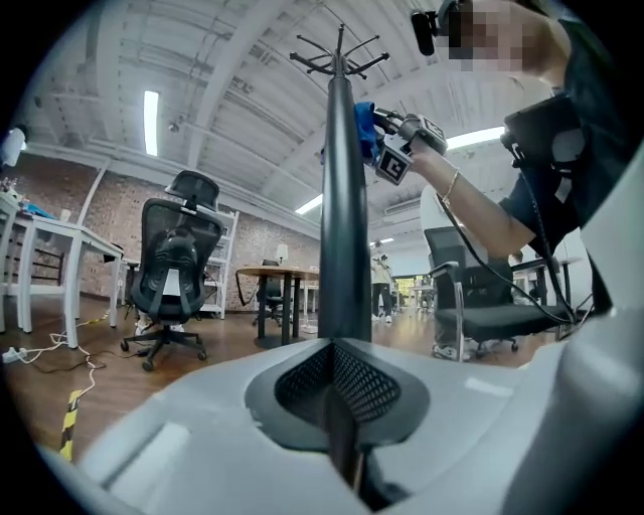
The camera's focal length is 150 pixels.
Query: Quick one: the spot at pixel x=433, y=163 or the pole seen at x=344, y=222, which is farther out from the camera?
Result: the spot at pixel x=433, y=163
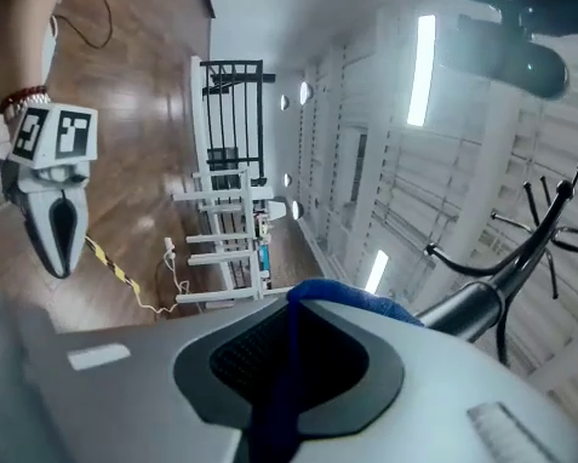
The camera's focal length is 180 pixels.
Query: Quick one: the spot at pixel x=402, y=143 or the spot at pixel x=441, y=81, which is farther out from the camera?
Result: the spot at pixel x=402, y=143
